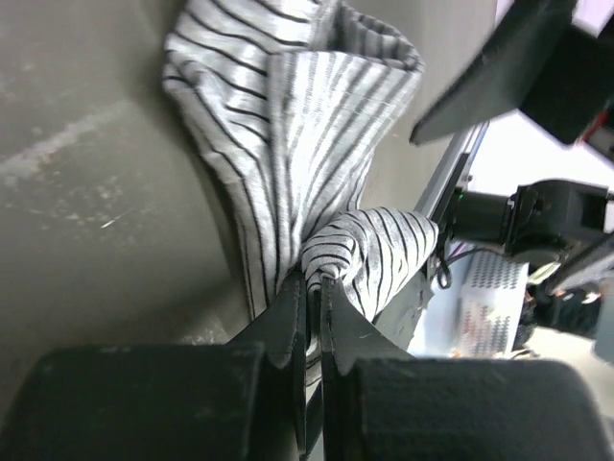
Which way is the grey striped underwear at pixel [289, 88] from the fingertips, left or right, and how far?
Should be 7 millimetres to the left.
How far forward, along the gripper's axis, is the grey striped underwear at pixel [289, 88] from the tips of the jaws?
The grey striped underwear at pixel [289, 88] is 10 millimetres ahead.
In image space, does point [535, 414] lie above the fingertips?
No.
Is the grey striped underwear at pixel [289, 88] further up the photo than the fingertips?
Yes.
